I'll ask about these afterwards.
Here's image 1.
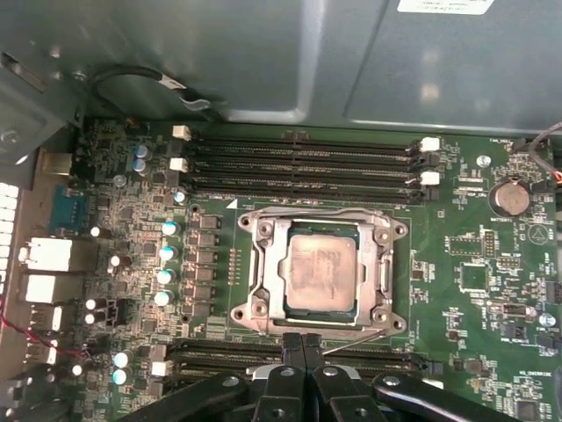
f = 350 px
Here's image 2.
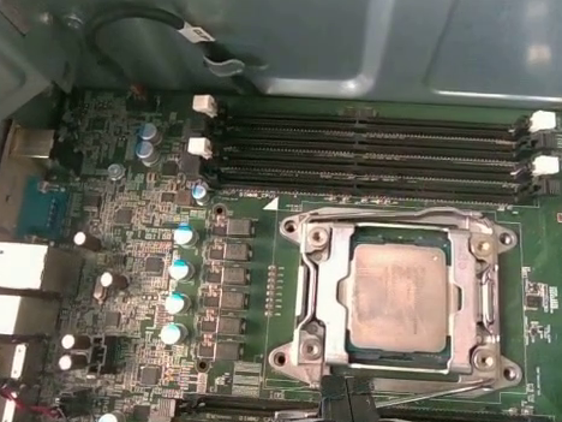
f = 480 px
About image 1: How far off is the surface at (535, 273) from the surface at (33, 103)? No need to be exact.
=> 28 centimeters
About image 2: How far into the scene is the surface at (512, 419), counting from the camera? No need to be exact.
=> Close to 18 centimeters.
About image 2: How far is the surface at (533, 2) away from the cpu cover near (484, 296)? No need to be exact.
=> Close to 11 centimeters.
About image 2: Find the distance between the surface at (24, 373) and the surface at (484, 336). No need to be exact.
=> Just about 18 centimeters.
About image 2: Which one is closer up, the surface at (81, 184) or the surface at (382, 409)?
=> That would be the surface at (382, 409).
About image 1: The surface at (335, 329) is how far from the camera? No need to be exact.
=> It's roughly 20 centimeters from the lens.
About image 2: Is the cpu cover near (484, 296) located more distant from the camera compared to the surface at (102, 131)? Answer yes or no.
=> no
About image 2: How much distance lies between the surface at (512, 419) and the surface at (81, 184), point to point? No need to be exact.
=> I get 21 centimeters.
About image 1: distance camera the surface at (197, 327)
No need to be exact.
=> Around 21 centimeters.
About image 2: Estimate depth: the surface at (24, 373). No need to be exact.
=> About 19 centimeters from the camera.
